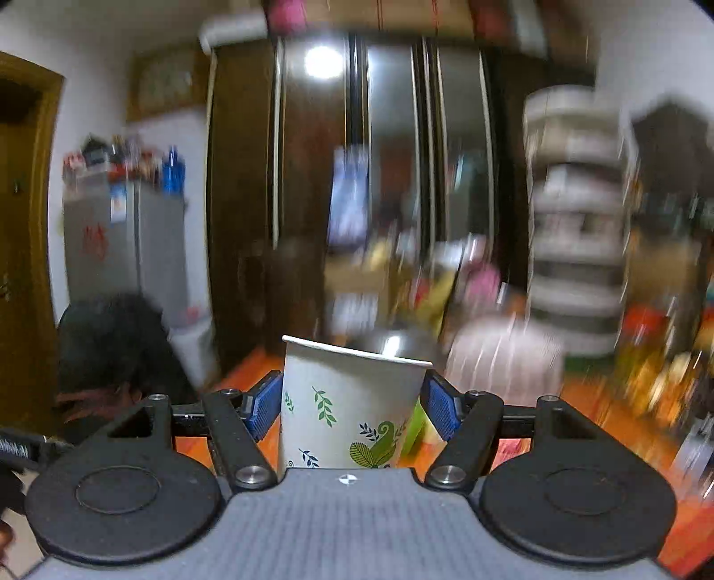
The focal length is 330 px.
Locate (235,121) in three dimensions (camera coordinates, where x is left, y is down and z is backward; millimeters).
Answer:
(492, -744, -1206)

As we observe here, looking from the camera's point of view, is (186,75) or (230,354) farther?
(186,75)

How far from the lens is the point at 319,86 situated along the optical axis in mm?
1181

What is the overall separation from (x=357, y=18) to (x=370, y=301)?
130.0cm

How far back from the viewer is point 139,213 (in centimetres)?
123.9

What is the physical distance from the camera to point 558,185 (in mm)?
522

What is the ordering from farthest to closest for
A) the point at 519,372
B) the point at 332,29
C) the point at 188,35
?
the point at 188,35
the point at 332,29
the point at 519,372

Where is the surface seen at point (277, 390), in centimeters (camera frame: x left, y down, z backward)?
(2.9, 3.7, -12.6)

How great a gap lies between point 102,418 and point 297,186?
3.603 feet

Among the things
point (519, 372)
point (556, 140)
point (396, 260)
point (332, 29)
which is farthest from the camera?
point (332, 29)

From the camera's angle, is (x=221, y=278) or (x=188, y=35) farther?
(x=188, y=35)

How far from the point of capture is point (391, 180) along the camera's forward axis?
4.116 ft

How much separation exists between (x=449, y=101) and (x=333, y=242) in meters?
0.787

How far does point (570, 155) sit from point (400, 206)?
819mm

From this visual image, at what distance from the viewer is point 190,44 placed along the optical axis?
1.555 m

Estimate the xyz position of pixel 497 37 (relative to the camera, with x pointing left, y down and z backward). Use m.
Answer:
(-0.694, -1.238, -1.103)

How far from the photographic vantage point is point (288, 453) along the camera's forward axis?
0.410ft

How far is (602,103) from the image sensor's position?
430 millimetres

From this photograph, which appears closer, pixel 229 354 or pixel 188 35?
pixel 229 354

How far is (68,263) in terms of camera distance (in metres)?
1.187

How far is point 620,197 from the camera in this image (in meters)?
0.472

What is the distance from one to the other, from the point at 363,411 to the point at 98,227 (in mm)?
1619

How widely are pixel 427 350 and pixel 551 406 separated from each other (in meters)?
0.564
